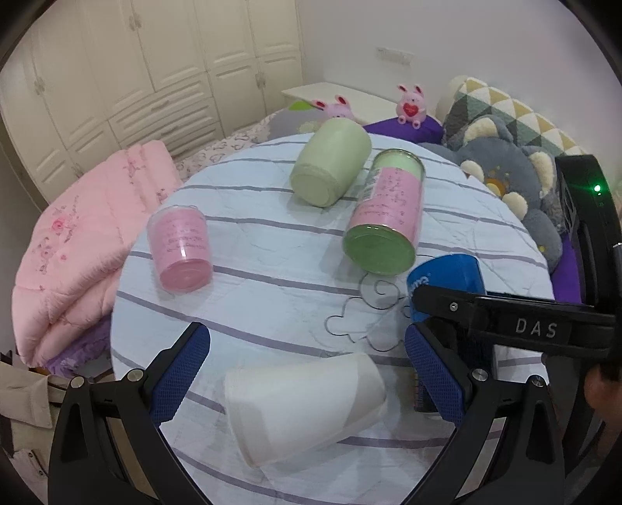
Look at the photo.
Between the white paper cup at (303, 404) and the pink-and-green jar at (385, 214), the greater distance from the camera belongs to the pink-and-green jar.
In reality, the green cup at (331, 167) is 70 millimetres wide.
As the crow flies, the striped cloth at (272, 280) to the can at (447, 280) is 152 millimetres.
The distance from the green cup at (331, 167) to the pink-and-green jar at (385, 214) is 92 millimetres.
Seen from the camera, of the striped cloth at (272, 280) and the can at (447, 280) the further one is the striped cloth.
